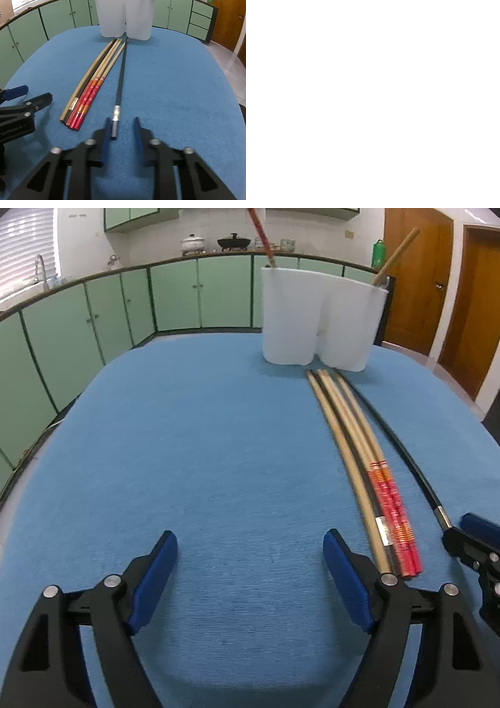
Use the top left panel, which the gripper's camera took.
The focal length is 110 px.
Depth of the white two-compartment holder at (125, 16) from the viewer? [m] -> About 0.228m.
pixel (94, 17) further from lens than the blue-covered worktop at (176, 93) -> Yes.
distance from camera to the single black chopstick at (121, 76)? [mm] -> About 174mm.
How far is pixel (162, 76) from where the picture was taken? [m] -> About 0.176m.
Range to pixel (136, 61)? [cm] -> About 20.2cm.
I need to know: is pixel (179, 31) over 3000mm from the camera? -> No.
